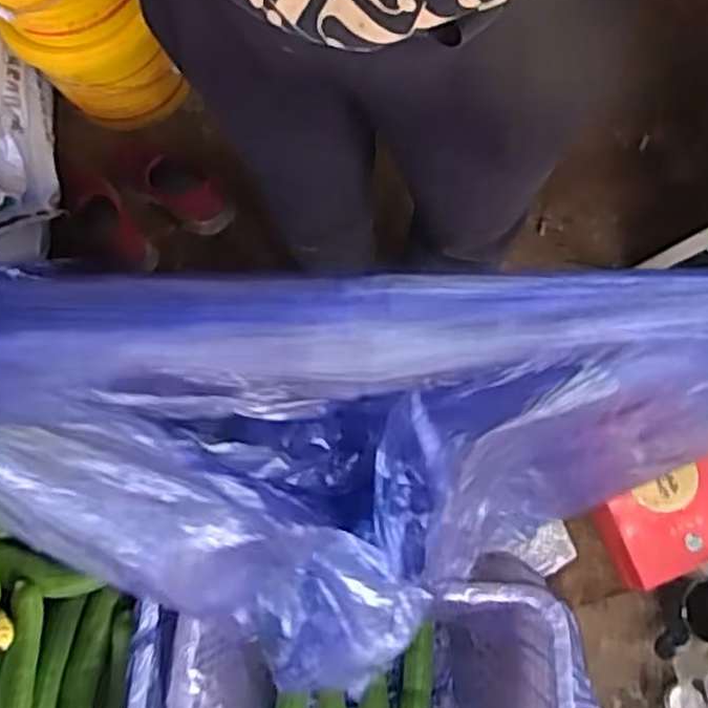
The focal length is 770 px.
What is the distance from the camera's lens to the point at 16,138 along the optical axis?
45.88 inches

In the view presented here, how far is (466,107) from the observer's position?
0.495 m

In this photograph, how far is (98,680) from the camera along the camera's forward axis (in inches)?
37.02

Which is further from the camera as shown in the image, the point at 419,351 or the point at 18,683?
the point at 18,683

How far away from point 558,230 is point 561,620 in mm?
661

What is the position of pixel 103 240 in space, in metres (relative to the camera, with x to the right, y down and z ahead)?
(-0.390, -0.189, 1.235)

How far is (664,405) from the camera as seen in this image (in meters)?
0.498

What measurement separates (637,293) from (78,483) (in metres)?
0.394

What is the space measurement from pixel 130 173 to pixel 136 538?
91.0cm

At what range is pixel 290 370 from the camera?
16.61 inches

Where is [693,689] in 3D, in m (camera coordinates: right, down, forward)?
(0.457, 0.432, 1.095)

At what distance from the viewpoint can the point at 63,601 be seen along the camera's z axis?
3.088ft

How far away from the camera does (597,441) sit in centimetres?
56.1

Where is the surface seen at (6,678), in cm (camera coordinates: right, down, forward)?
(-33.6, 30.4, 86.0)

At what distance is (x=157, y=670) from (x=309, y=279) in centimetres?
62.1

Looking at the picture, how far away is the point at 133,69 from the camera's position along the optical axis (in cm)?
122.9

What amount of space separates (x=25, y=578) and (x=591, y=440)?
0.635 m

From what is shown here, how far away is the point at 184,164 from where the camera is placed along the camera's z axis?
1.278m

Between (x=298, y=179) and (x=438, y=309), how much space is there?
47.4 centimetres
